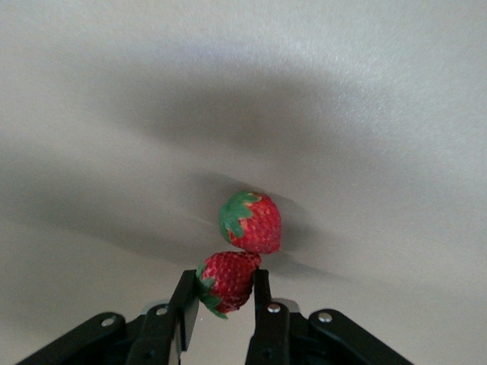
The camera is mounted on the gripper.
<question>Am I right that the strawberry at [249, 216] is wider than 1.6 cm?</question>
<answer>Yes</answer>
